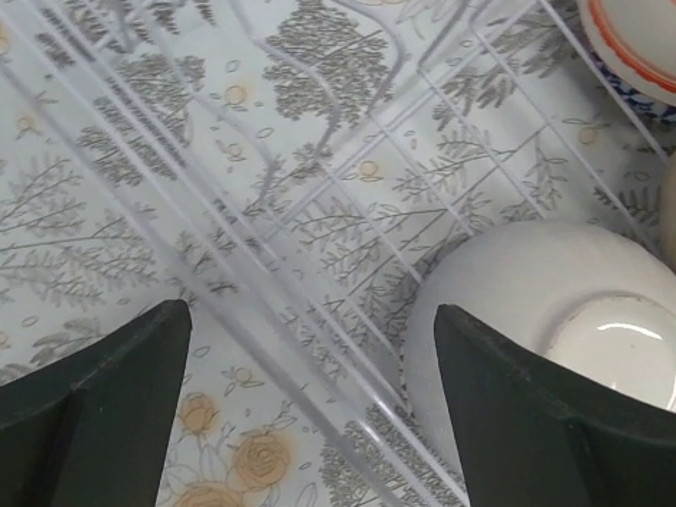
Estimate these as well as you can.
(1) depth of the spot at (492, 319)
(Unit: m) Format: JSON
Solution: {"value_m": 0.209}
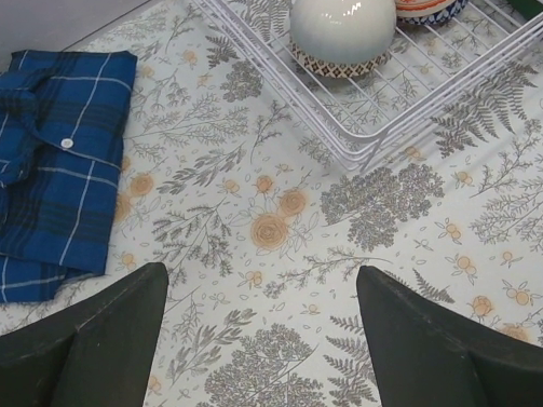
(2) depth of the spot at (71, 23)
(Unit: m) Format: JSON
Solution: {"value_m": 0.577}
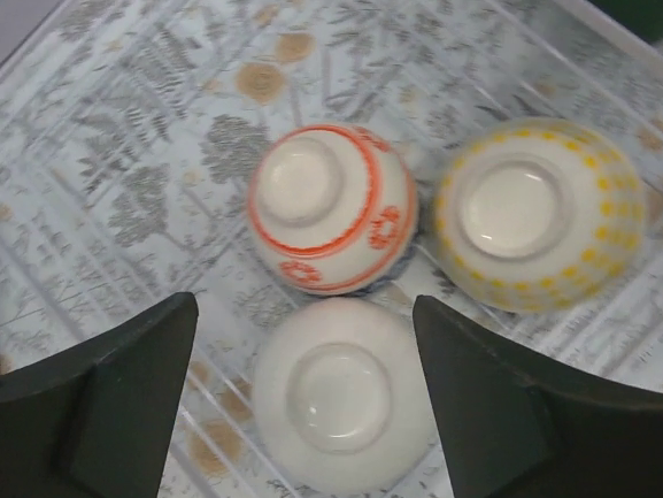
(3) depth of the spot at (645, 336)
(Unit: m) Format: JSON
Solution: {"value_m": 0.311}
